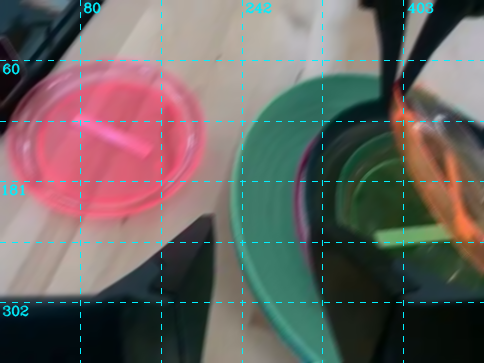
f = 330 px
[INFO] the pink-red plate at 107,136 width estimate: 0.163 m
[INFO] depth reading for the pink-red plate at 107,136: 0.283 m
